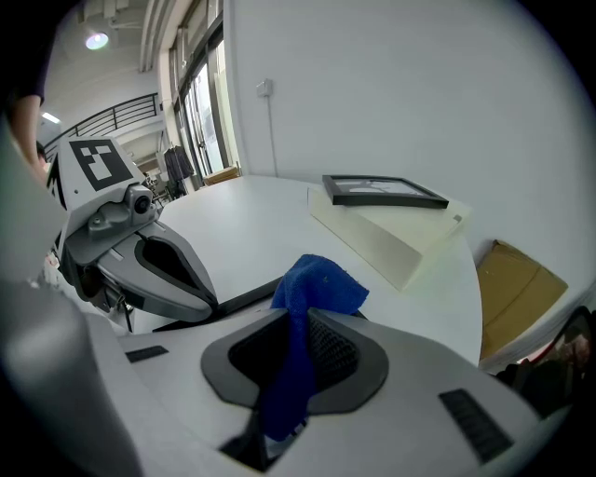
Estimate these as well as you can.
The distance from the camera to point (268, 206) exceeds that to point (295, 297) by 26.0 cm.
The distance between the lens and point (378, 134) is 36.6 cm.
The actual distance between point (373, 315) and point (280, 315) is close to 9.2 cm.
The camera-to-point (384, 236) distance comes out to 13.7 cm.
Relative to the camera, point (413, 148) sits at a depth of 31.6 cm.
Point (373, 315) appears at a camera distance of 11.6 cm.
